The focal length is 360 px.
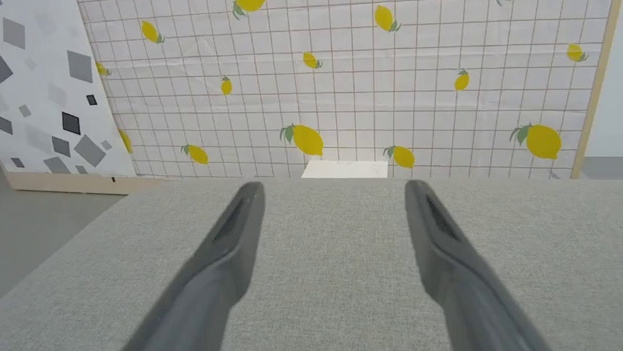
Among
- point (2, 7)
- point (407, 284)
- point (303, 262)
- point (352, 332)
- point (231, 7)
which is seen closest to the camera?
point (352, 332)

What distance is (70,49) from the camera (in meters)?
1.013

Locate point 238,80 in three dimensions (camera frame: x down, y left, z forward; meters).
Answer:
(-0.255, 0.197, 0.963)

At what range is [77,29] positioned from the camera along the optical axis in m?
0.979

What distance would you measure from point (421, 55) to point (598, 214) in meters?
0.601

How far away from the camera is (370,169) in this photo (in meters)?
0.963

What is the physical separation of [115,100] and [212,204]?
32.25 inches

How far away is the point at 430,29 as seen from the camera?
813 mm

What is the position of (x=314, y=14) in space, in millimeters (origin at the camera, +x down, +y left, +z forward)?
(-381, -6, 845)

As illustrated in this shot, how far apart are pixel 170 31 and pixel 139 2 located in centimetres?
10.1

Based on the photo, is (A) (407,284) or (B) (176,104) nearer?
(A) (407,284)

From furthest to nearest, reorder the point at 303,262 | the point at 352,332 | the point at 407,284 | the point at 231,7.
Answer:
1. the point at 231,7
2. the point at 303,262
3. the point at 407,284
4. the point at 352,332

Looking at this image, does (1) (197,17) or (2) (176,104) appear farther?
(2) (176,104)

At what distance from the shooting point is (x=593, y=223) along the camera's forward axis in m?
0.324

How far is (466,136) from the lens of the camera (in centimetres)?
91.3

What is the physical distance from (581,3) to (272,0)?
67.5cm

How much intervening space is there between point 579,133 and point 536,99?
0.144 metres

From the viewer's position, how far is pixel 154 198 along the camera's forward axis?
0.484 meters

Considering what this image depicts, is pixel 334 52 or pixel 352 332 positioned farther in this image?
pixel 334 52

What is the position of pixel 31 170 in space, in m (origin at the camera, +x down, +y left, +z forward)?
(-0.020, 1.013, 1.303)

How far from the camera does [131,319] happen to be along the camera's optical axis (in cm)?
28.8

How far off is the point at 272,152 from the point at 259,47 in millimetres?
293

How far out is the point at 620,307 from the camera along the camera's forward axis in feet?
0.789
